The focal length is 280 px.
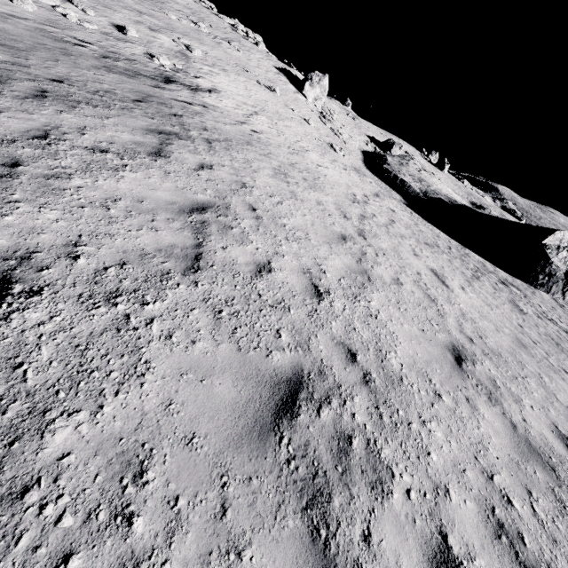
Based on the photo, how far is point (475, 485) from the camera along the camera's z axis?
3205 mm

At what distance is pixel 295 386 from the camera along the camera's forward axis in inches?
130

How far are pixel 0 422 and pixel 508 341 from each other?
9.81 meters

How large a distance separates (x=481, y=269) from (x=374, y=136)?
34260 mm

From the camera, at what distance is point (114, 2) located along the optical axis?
68.2ft

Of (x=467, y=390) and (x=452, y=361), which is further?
(x=452, y=361)

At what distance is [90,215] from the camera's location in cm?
417

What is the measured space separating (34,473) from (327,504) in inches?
86.9

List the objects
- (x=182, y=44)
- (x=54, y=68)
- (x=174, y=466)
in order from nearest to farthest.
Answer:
1. (x=174, y=466)
2. (x=54, y=68)
3. (x=182, y=44)

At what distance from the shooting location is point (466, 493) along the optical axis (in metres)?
3.06

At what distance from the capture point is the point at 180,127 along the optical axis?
9117 mm

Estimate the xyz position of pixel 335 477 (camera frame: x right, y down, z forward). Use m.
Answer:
(0.48, 1.81, 2.65)

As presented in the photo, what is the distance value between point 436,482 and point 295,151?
1606cm

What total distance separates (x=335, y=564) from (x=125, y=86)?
13.8 meters

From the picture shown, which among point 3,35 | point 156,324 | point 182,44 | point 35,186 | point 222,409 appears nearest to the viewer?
point 222,409

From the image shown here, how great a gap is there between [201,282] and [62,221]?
6.61 ft

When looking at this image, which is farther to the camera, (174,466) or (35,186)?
(35,186)

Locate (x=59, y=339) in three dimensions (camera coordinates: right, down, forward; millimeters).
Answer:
(-2111, 523, 2676)

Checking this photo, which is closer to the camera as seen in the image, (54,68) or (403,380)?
(403,380)

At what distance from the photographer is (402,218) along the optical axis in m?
17.5

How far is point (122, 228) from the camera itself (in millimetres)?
4246

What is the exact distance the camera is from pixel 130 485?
2047 millimetres

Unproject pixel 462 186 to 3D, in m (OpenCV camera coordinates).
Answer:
(39.75, -21.60, 63.12)
